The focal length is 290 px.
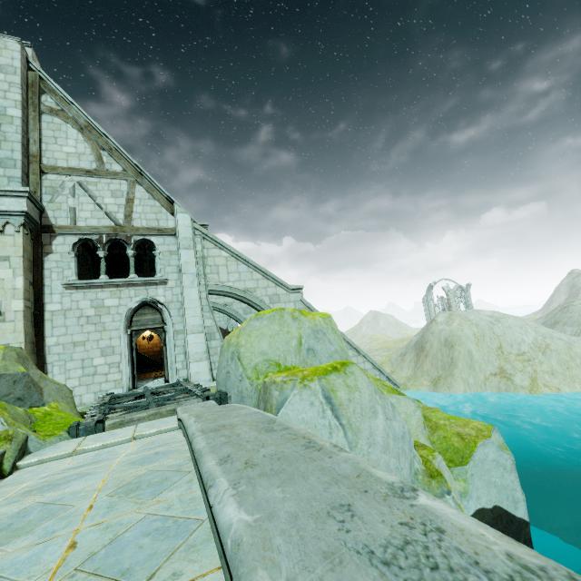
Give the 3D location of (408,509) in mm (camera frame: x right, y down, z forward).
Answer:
(406, 751, 995)

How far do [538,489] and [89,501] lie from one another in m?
31.4

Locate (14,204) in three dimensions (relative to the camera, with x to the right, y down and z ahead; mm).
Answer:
(-8818, -2745, 9297)

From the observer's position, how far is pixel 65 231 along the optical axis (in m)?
10.7

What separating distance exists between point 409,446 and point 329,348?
8.85 feet

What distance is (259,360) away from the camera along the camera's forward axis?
6754mm

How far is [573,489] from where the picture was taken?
21797mm

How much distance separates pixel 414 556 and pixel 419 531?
0.11 m

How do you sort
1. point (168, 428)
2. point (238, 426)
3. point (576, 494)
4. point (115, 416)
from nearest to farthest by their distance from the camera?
1. point (238, 426)
2. point (168, 428)
3. point (115, 416)
4. point (576, 494)

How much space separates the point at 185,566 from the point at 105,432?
5294 millimetres

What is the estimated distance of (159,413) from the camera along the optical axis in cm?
623

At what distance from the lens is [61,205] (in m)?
10.8

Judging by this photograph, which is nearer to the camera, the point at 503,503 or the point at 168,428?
the point at 168,428

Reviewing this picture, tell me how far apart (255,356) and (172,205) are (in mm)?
8669

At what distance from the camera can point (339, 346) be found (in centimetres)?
752

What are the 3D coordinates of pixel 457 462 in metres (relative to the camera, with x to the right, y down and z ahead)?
(5.80, 5.99, 10.11)

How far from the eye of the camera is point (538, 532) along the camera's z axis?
14.5 metres

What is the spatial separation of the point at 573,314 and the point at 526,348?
10899 millimetres

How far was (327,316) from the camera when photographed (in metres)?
8.25

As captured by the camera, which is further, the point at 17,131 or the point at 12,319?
the point at 17,131

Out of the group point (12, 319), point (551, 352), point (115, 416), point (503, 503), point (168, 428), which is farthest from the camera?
point (551, 352)

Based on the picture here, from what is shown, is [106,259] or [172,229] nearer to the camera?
[172,229]

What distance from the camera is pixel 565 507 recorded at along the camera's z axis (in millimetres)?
20797
